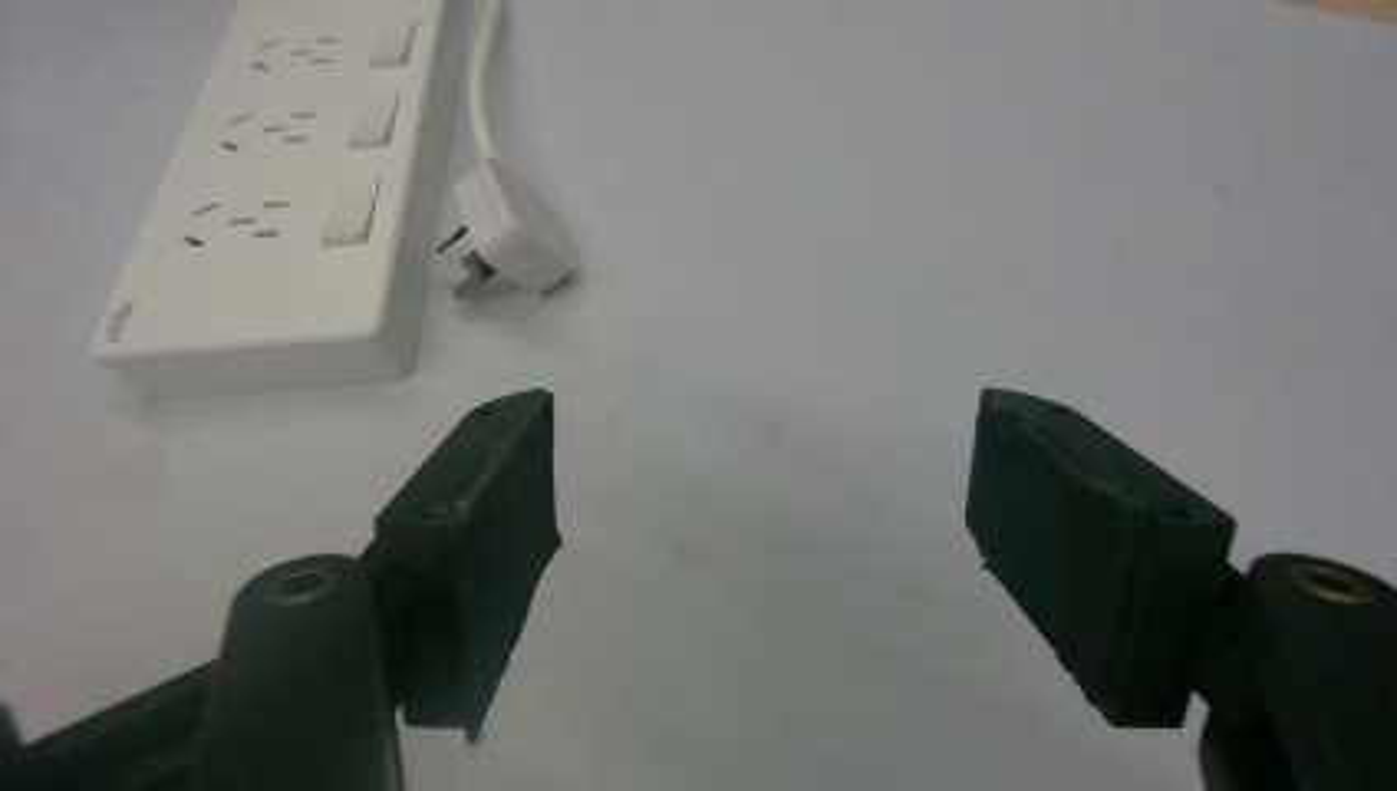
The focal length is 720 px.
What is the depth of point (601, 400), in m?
0.219
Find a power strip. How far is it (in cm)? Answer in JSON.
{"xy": [268, 294], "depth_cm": 21.3}
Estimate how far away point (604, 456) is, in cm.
21.0
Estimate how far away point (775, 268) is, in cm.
24.1
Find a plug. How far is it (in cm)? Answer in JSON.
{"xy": [525, 255], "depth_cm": 21.8}
